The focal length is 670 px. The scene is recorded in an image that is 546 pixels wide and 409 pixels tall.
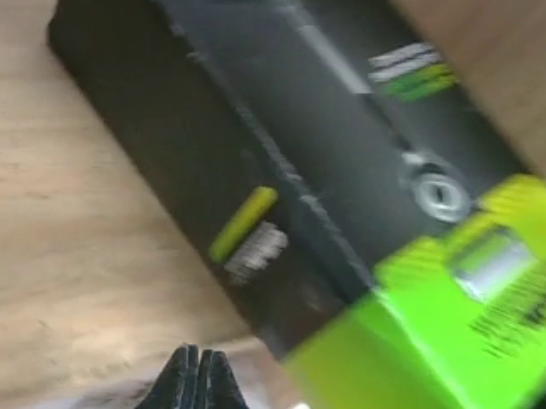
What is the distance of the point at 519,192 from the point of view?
0.215 meters

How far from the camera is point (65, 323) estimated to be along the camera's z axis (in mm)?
170

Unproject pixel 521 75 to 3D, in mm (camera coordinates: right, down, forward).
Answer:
(101, -52, 285)

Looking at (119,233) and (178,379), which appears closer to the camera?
(178,379)

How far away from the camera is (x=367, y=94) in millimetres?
204

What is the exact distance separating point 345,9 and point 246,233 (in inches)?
3.33

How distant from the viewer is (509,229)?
0.201m

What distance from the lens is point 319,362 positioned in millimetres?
184

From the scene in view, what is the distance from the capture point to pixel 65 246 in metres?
0.183

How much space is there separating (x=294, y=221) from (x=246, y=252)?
23 millimetres

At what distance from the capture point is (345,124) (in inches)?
7.55

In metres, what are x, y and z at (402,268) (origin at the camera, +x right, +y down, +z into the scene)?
(0.033, 0.017, 0.171)

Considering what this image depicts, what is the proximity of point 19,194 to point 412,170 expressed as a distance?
11.2cm

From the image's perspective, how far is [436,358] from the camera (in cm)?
15.9

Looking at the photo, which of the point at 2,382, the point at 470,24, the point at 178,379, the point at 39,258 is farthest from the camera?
the point at 470,24

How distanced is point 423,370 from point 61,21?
15.1 cm

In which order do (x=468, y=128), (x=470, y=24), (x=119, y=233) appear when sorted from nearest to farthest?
(x=119, y=233) → (x=468, y=128) → (x=470, y=24)

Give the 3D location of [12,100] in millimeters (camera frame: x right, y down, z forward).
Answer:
(-80, -31, 203)

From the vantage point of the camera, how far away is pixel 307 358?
7.35 inches

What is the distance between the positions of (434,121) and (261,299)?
78 mm

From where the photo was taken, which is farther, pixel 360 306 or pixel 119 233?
pixel 119 233

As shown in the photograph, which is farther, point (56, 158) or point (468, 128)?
point (468, 128)

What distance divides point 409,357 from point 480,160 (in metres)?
0.080
